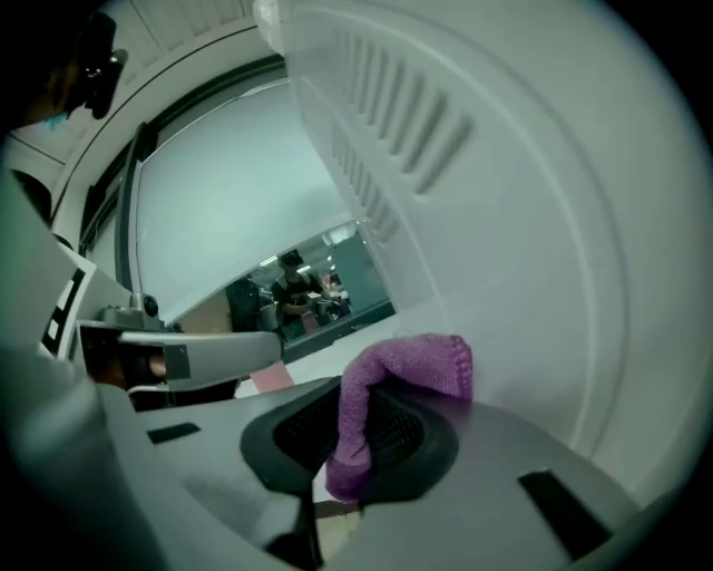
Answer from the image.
### which one is more distant the cloth at 407,363 or the spot at pixel 246,243
The spot at pixel 246,243

### How far is the spot at pixel 443,253 from where the picture was taken? Measure in metres.
Approx. 0.079 m

### Please tell me the depth of the spot at pixel 358,142 as seen from the camera. Measure in metres.
Approx. 0.098 m

